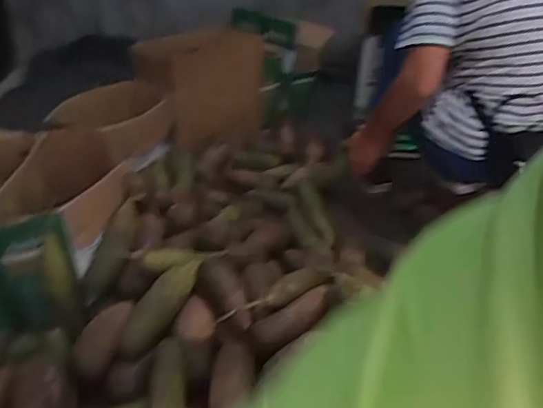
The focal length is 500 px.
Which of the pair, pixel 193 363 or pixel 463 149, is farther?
pixel 463 149

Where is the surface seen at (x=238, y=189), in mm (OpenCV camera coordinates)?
(-100, -42, 1484)

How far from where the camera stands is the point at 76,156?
1.162m

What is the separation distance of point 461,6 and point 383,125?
11.56 inches

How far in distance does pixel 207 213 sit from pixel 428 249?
3.446 feet

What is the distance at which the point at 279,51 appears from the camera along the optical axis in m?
1.835

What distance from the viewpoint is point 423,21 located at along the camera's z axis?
1.001 m

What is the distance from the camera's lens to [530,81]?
0.984 metres

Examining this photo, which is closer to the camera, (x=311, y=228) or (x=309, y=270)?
(x=309, y=270)

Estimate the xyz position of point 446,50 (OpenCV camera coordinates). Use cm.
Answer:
(35.7, -31.3, 101.7)

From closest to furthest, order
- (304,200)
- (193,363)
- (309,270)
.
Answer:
(193,363) → (309,270) → (304,200)

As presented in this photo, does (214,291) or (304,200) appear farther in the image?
(304,200)

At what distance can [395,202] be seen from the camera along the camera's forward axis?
4.597 feet

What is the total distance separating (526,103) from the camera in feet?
3.337

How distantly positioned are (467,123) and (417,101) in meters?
0.112

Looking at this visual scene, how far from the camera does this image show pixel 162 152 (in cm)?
133.8

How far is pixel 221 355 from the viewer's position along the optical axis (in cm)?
83.4

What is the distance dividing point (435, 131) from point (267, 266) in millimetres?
449

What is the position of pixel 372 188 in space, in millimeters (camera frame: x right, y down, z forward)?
(281, -43, 1385)

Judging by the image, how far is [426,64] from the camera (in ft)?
3.330

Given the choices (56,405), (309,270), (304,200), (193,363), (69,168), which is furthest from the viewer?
(304,200)

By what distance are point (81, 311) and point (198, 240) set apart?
254mm

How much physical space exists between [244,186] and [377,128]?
476mm
